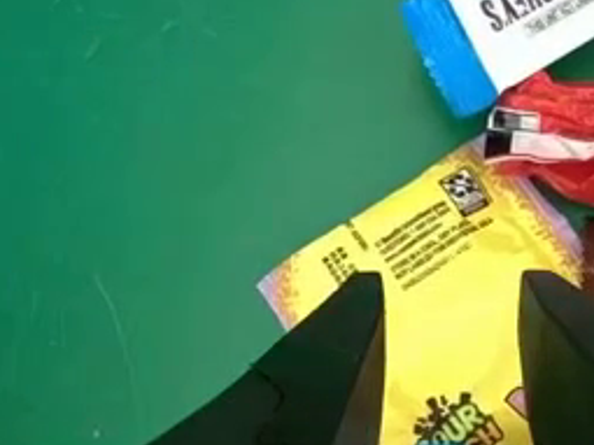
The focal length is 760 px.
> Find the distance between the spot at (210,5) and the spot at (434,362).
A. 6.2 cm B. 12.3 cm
B. 12.3 cm
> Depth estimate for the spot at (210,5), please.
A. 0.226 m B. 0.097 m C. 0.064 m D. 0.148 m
A. 0.226 m
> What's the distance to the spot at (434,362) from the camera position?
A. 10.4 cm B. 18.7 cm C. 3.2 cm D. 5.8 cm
B. 18.7 cm
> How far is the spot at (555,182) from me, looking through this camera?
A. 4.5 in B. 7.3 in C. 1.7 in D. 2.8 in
B. 7.3 in
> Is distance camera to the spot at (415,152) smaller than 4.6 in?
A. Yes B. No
B. No
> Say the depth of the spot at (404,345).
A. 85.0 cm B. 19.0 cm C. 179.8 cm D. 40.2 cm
B. 19.0 cm
